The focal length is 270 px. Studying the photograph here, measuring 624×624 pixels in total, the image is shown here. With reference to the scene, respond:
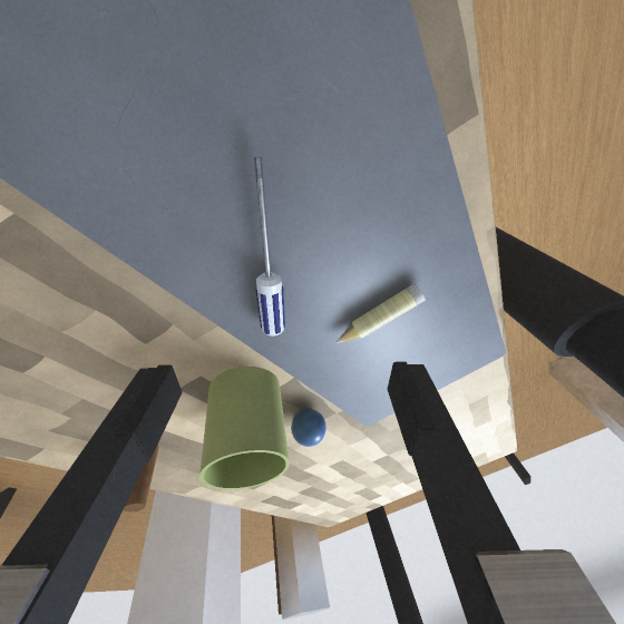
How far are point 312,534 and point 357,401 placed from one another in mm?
2234

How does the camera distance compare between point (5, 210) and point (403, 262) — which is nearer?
point (5, 210)

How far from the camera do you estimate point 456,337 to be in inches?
11.78

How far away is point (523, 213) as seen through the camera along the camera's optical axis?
105.0 cm

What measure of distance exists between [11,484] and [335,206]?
7.833 ft

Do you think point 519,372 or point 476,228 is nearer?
point 476,228

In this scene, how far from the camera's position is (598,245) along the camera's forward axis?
4.086 feet

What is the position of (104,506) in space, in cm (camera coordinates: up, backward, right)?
(-5.7, -8.0, -6.1)

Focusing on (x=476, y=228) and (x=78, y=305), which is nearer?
(x=78, y=305)

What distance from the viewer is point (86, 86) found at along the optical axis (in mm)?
123

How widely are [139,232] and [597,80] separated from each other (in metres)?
1.32

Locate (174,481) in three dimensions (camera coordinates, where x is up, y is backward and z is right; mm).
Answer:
(-243, -386, -197)

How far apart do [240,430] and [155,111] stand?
0.21 m

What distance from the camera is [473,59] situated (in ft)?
0.48

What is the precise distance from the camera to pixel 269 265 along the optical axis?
0.608 feet

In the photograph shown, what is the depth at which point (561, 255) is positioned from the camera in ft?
4.06

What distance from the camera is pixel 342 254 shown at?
20.5 cm
